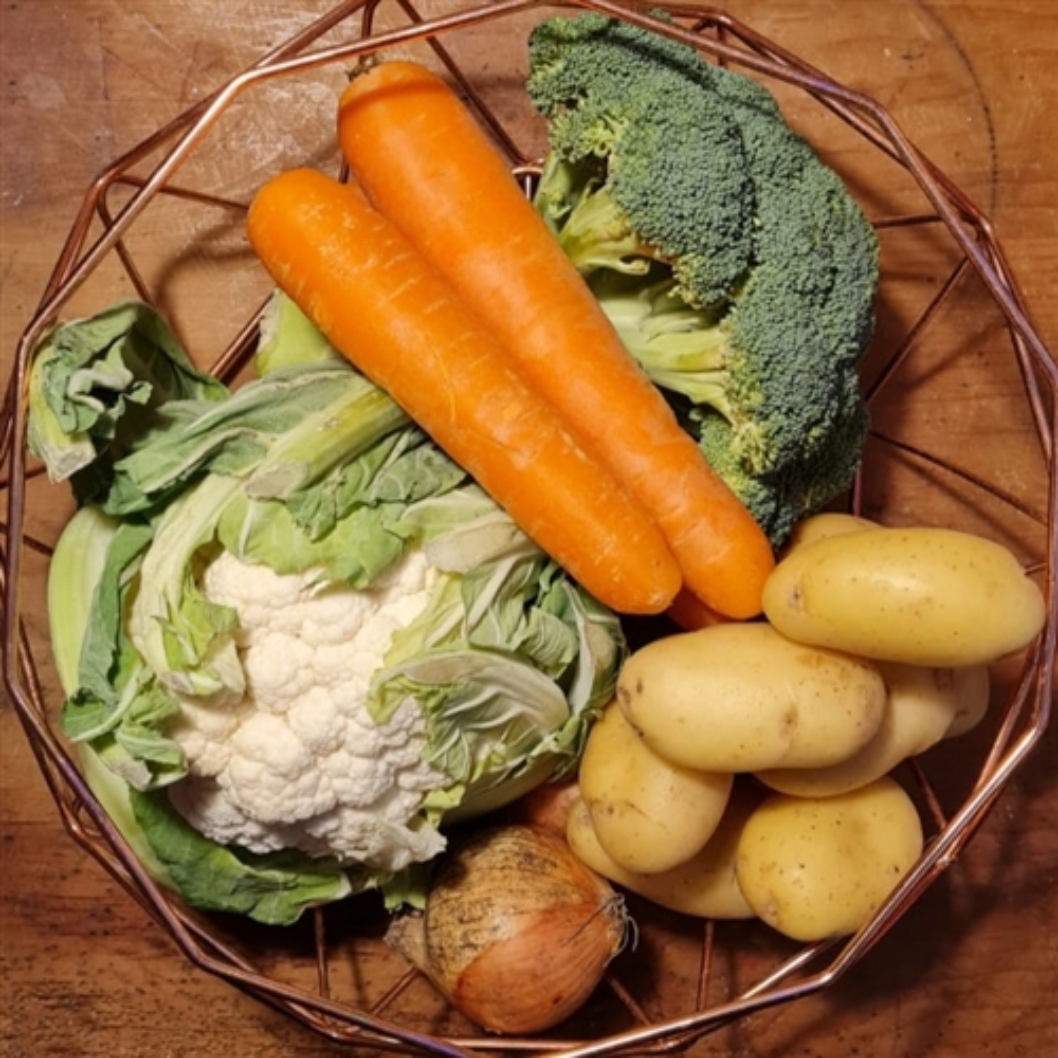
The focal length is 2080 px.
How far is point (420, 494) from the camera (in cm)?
67.0
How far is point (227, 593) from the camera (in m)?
0.657
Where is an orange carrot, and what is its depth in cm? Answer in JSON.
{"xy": [542, 316], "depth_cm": 67.1}
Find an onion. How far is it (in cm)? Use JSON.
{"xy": [513, 929], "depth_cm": 68.2}
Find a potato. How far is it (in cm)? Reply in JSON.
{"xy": [906, 597], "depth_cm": 62.2}
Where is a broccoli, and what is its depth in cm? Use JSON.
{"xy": [714, 254], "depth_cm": 63.9}
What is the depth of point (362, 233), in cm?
67.1
